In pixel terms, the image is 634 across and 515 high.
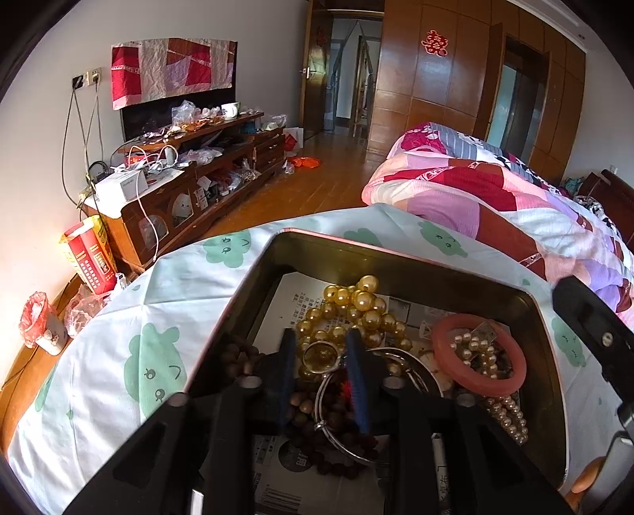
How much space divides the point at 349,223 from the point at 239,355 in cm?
16.6

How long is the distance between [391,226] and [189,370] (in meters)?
0.220

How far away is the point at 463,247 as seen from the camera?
0.230 m

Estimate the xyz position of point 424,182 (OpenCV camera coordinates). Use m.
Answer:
(0.235, -0.202, 0.481)

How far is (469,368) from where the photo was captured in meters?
0.115

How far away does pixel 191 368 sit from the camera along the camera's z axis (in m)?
0.124

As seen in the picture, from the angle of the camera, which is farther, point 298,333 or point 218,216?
point 218,216

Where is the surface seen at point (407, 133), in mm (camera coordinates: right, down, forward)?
(575, -919, 1334)

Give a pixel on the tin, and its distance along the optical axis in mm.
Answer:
(396, 254), 147 mm

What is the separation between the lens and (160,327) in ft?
0.444

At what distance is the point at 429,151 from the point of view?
2.632 feet

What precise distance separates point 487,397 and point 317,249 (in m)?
0.144

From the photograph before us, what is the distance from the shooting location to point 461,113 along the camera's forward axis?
194.2 cm

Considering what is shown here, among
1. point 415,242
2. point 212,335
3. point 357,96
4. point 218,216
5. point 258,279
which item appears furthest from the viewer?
point 357,96

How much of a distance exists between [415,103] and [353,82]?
4.810ft

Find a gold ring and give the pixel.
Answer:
[322,355]

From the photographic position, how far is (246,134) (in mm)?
1347

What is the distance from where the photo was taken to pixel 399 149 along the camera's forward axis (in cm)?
132.8

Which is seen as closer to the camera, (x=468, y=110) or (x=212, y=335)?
(x=212, y=335)
